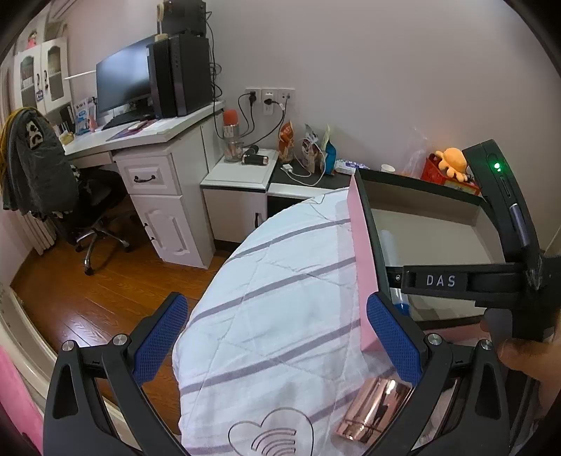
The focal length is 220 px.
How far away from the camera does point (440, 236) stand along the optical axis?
26.1cm

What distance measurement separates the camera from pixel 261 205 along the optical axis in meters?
0.91

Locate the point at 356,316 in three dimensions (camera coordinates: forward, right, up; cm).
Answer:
(18.7, 7.9, -8.3)

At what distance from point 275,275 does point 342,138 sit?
1.00m

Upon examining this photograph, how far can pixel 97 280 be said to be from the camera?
0.97 metres

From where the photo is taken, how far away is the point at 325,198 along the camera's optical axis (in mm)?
324

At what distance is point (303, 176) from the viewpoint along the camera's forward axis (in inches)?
38.67

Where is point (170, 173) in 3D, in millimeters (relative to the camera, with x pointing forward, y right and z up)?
(686, -371, 202)

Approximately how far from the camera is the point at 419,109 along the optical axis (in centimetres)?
78.6

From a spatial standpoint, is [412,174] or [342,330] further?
[412,174]

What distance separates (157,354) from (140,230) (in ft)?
4.88

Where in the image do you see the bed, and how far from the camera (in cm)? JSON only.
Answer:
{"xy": [267, 280], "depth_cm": 21.6}

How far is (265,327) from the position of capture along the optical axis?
17.8cm

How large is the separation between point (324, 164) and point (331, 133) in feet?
0.65

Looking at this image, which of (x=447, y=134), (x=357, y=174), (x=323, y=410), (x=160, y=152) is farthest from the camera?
(x=447, y=134)

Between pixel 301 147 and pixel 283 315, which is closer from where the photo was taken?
pixel 283 315

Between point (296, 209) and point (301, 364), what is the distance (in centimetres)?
20.6

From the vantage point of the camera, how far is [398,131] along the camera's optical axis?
899mm
